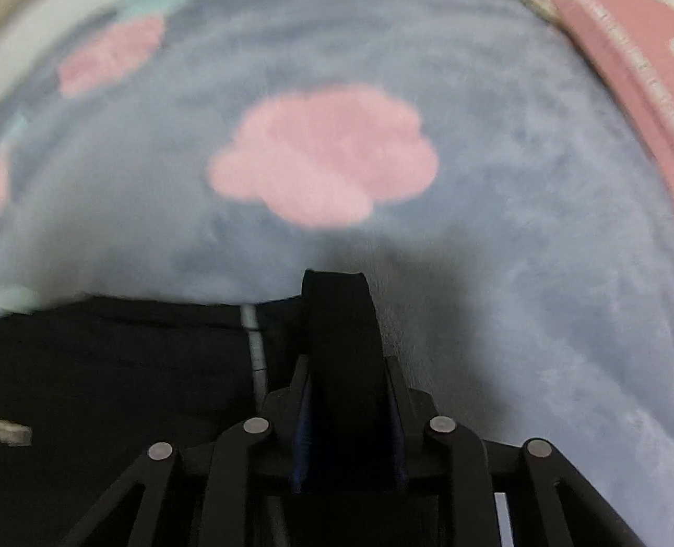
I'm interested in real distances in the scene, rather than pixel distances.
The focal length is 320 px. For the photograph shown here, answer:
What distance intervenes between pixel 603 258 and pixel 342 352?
7.41 inches

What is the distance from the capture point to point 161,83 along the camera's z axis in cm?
26.6

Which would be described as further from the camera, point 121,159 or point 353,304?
point 121,159

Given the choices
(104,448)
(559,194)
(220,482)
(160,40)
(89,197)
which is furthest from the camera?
(160,40)

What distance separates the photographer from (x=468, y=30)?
257 millimetres

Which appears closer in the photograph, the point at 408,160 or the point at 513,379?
the point at 513,379

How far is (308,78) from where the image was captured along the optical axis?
236 millimetres

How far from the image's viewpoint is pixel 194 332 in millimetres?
161

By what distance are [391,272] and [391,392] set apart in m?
0.081

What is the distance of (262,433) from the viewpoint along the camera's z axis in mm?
78

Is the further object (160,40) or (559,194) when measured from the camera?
(160,40)

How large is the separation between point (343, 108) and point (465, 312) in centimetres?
16.6

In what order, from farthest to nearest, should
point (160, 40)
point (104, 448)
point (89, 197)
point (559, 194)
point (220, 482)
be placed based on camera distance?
point (160, 40)
point (89, 197)
point (559, 194)
point (104, 448)
point (220, 482)

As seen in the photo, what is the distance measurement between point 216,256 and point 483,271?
153mm

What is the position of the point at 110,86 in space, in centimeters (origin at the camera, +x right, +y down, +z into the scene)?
(-29.1, -24.0, 28.3)

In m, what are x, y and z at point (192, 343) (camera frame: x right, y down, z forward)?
(-0.077, 0.037, 0.157)

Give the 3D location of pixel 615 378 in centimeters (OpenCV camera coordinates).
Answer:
(17.3, 6.4, 13.6)

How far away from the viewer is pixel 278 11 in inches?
11.33

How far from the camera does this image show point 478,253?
172mm

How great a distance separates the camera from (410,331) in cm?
16.0

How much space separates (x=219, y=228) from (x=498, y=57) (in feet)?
0.995

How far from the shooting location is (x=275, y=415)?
8.9 cm

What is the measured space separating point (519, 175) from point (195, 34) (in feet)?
1.306
